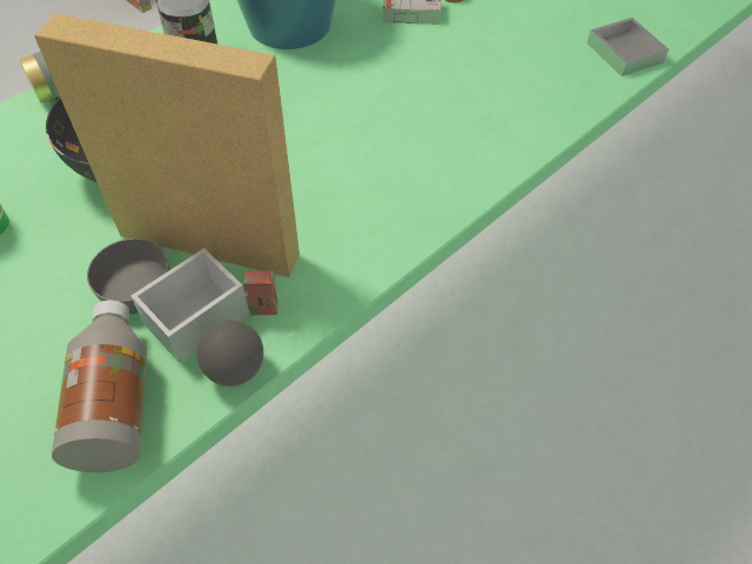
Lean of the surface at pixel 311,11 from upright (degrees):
11
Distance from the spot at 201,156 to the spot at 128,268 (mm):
171
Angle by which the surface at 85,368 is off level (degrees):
10
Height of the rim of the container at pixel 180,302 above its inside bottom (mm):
42
